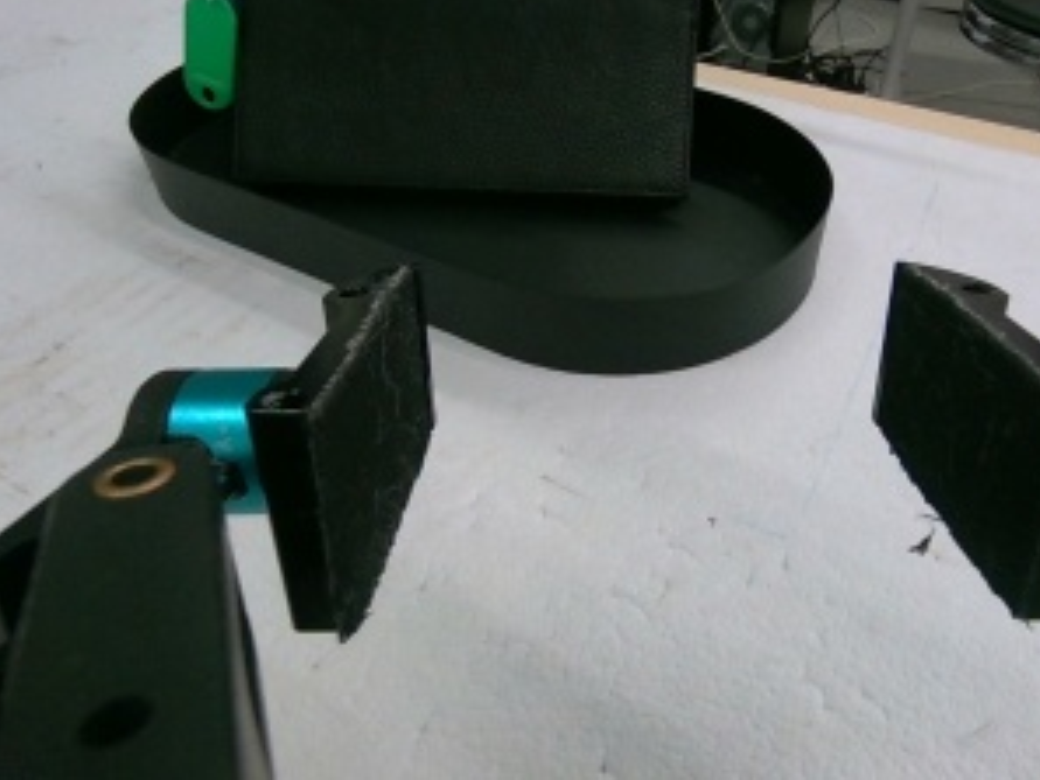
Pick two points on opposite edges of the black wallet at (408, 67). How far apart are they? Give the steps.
Actual size ≈ 18.1 cm
Opposite edges: (240, 62), (691, 76)
Size in the image = √((691 - 240)² + (76 - 62)²) = 451 px
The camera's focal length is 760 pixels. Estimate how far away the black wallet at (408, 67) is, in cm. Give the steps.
Distance = focal length · actual size / size in the image = 760 · 18.1 / 451 = 30.5 cm
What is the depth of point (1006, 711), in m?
0.158
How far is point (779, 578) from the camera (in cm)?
18.2
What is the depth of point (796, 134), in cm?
29.1
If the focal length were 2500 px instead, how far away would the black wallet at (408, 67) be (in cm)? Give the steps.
Distance = focal length · actual size / size in the image = 2500 · 18.1 / 451 = 100.3 cm
